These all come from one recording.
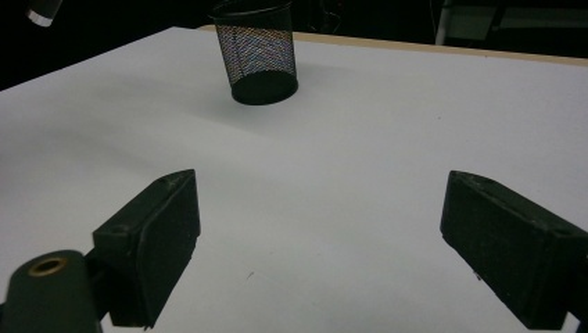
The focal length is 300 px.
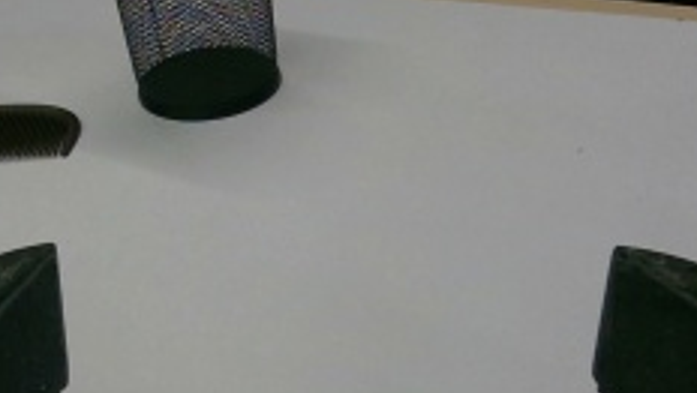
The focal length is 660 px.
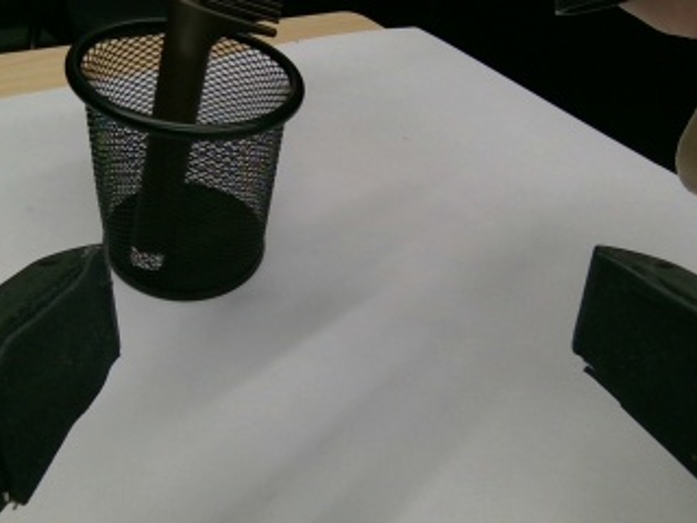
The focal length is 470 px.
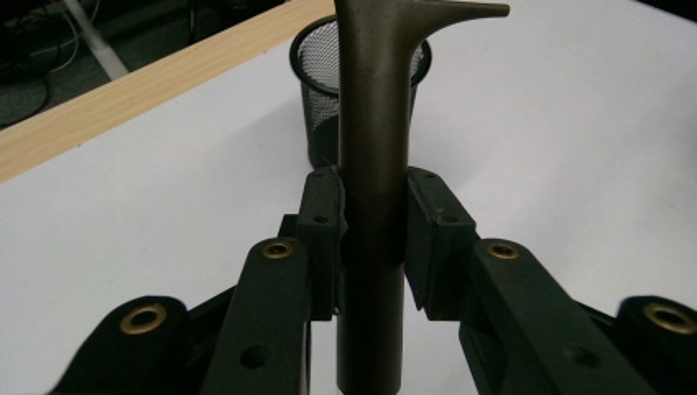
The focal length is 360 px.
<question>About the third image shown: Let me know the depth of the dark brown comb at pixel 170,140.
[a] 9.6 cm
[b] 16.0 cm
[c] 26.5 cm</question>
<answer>[b] 16.0 cm</answer>
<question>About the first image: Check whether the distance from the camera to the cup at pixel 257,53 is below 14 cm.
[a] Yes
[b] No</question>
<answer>[b] No</answer>
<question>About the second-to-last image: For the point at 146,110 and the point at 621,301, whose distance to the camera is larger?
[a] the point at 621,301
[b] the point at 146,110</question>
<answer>[b] the point at 146,110</answer>
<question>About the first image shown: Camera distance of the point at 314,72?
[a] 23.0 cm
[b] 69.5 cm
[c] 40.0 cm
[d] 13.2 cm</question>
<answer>[c] 40.0 cm</answer>
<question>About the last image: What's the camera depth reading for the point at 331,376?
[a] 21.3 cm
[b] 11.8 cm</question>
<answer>[a] 21.3 cm</answer>
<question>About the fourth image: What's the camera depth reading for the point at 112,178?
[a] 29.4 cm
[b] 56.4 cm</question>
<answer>[a] 29.4 cm</answer>
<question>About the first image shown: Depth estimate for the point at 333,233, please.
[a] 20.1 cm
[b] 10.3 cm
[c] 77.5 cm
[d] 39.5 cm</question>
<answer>[a] 20.1 cm</answer>
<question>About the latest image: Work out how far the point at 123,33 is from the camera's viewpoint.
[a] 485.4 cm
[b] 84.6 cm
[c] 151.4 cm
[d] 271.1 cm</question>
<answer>[c] 151.4 cm</answer>
